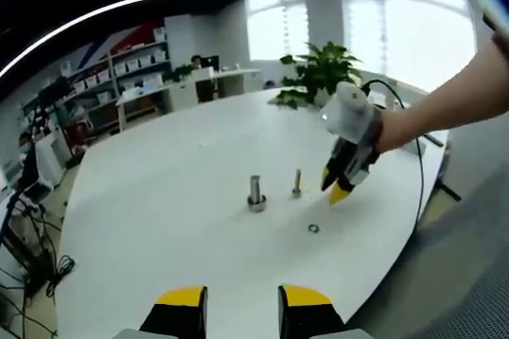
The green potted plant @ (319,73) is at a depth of 72 cm.
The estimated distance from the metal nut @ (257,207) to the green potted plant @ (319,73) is 75 cm.
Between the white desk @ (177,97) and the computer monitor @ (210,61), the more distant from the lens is the computer monitor.
